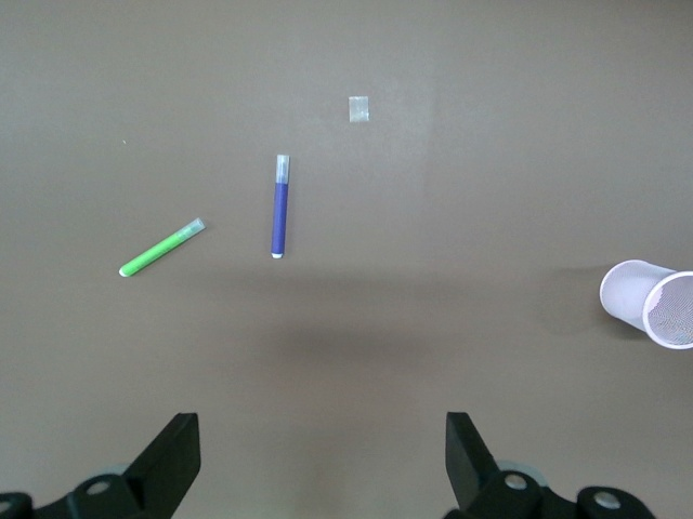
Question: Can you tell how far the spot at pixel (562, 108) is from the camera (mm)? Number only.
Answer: 512

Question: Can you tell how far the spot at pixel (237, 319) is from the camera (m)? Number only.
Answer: 0.576

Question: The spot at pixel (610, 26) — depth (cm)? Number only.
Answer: 49.3

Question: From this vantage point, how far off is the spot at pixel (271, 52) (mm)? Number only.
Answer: 510

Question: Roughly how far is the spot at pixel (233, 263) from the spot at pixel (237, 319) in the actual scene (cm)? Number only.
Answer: 7.9

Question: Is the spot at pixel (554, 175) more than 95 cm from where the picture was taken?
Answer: no

